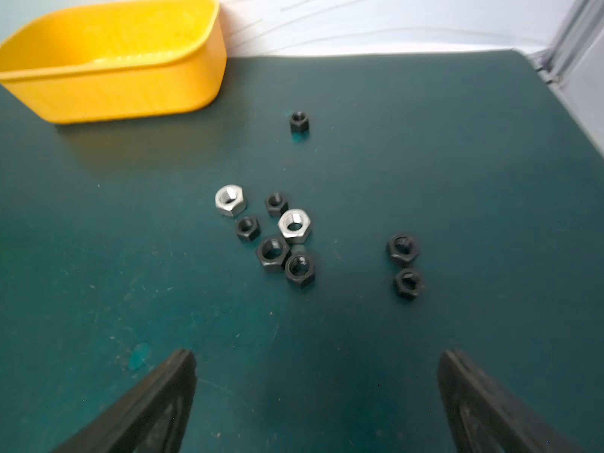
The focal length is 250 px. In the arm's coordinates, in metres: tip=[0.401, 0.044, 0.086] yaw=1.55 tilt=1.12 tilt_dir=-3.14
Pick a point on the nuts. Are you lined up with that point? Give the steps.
Nuts: at (273, 251)
Spot straight below the gripper: (314, 392)
Offset right in the picture ≈ -0.032 m
Offset up in the picture ≈ 0.090 m
Picture right, in the arm's axes = (cos(yaw), sin(yaw)) = (cos(1.55), sin(1.55)) = (0.021, 1.000)
Picture up, in the arm's axes = (-sin(yaw), cos(yaw)) = (-1.000, 0.021)
Move = offset right × picture right + offset up × picture up = -0.032 × (0.021, 1.000) + 0.090 × (-1.000, 0.021) = (-0.091, -0.030) m
Goal = tip + move = (0.401, 0.044) + (-0.091, -0.030) = (0.310, 0.014) m
Length of the move = √((-0.091)² + (-0.030)²) = 0.096 m
Lined up (within 0.02 m)? 0.096 ≥ 0.02, so no
